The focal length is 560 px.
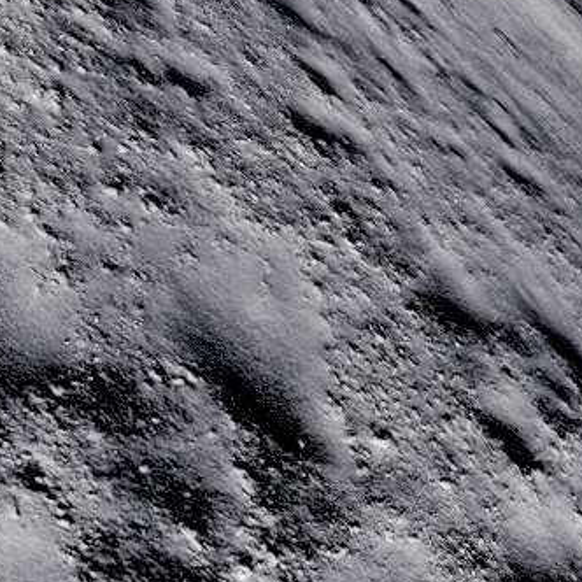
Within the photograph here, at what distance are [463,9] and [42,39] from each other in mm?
11000

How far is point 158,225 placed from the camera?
3.59 m

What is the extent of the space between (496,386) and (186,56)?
394cm

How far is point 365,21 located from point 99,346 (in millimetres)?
6985

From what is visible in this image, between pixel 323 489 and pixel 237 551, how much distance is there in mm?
676

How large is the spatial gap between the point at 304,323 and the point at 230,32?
3.33 meters

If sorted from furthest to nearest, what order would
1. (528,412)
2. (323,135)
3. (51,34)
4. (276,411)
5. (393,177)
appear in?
(393,177) → (323,135) → (528,412) → (51,34) → (276,411)

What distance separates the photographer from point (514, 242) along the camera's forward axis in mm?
6844

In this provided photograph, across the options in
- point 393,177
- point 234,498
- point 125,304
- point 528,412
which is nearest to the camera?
point 234,498

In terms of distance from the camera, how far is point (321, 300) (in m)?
4.16

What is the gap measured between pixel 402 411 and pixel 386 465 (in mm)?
483

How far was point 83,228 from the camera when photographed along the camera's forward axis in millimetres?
3215

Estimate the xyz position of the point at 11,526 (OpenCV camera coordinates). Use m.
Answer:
(-1.12, 0.93, 2.27)

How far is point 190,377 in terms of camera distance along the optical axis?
10.3ft

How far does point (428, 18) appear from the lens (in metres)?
10.1

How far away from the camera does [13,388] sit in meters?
2.53

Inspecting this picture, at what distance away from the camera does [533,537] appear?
4.19 m

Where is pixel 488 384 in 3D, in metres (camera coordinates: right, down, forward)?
(1.65, 0.77, 4.88)

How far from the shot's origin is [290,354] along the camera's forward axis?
369cm

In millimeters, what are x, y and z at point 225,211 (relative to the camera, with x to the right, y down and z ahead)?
(-487, -595, 4042)

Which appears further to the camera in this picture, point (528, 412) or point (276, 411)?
point (528, 412)

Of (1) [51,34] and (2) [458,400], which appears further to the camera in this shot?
(2) [458,400]
